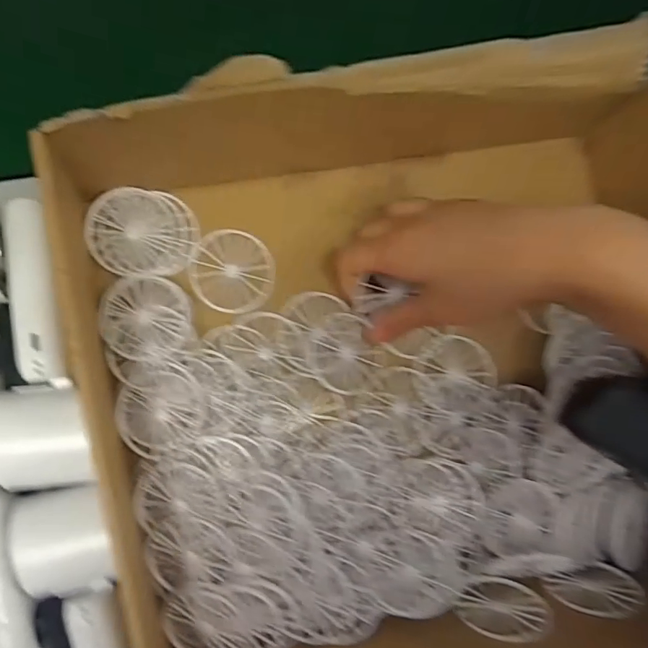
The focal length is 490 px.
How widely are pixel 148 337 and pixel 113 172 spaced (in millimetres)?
91

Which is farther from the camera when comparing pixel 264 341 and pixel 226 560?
pixel 264 341

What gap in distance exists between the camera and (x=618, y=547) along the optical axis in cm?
31.0

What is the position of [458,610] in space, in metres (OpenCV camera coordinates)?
(0.081, 0.177, 0.288)

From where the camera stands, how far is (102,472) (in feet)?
0.658

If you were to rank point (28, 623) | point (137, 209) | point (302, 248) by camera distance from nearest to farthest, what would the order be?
point (28, 623) < point (137, 209) < point (302, 248)

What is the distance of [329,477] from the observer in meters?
0.283

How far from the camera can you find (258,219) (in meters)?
0.361

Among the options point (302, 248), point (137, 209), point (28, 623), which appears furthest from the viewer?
point (302, 248)

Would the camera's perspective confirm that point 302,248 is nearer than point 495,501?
No

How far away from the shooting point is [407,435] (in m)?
0.316

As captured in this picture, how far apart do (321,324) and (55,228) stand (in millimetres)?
163

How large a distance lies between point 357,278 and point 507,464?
0.500 feet

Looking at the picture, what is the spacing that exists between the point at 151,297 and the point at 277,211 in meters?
0.121

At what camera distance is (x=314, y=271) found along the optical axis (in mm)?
366

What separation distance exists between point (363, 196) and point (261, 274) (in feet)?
0.298

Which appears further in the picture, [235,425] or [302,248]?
[302,248]

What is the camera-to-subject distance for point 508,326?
0.359 m

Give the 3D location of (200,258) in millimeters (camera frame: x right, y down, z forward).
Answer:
(-80, -38, 305)

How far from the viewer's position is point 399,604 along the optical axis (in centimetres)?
27.5

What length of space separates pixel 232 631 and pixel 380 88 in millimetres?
309

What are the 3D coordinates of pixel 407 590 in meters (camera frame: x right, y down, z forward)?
(0.048, 0.159, 0.277)

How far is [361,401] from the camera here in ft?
1.028
